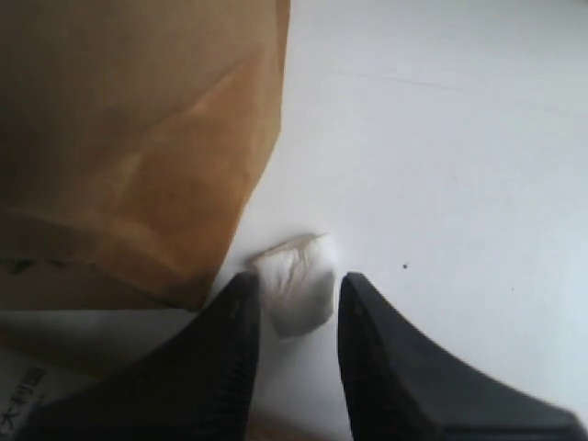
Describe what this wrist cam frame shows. Two dark gripper fingers are at a small, thin whitish piece on a white surface, with brown paper packaging on the left and some printed Chinese characters in the lower left corner.
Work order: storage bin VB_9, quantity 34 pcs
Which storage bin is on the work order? The work order lists storage bin VB_9.
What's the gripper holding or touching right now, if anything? Possibly a small, thin whitish piece between the fingertips
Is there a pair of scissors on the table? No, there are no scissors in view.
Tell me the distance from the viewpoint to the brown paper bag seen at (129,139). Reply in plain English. The brown paper bag seen at (129,139) sits 7 cm from the camera.
